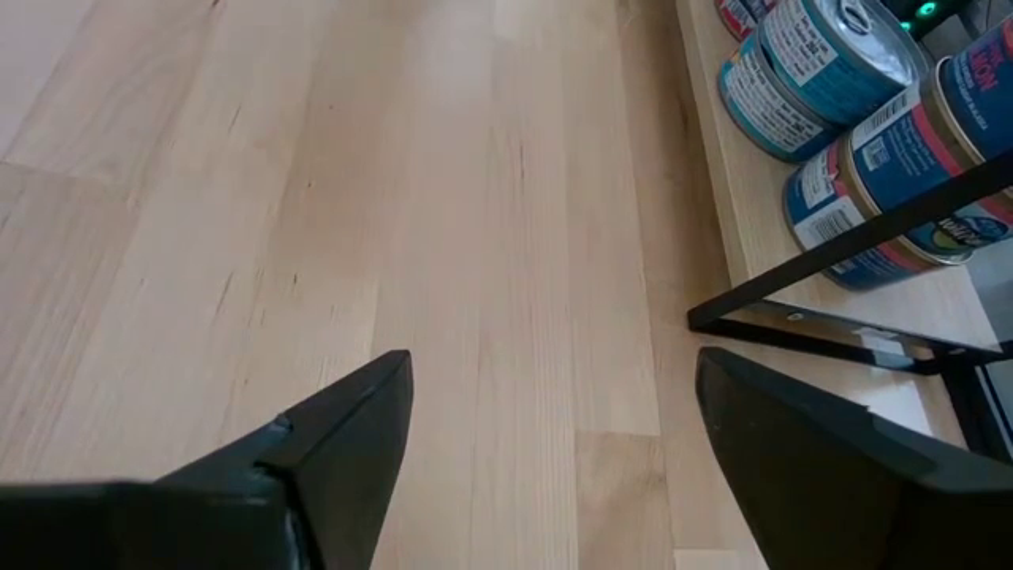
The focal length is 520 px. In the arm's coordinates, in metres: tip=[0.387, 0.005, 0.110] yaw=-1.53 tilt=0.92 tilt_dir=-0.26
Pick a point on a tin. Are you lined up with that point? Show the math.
Tin: pixel (785, 129)
Going straight down, the gripper lands at: (429, 461)
Error right in the picture ≈ 0.169 m
Error up in the picture ≈ 0.171 m
Picture right, in the arm's axes = (cos(yaw), sin(yaw)) = (cos(-1.53), sin(-1.53)) = (0.041, -0.999)
Picture up, in the arm's axes = (-sin(yaw), cos(yaw)) = (0.999, 0.041)
Move = error right × picture right + error up × picture up = 0.169 × (0.041, -0.999) + 0.171 × (0.999, 0.041) = (0.178, -0.162) m
Goal = tip + move = (0.387, 0.005) + (0.178, -0.162) = (0.565, -0.157) m
Distance to move = √(0.178² + (-0.162)²) = 0.241 m
Lined up (within 0.02 m)? 0.241 ≥ 0.02, so no
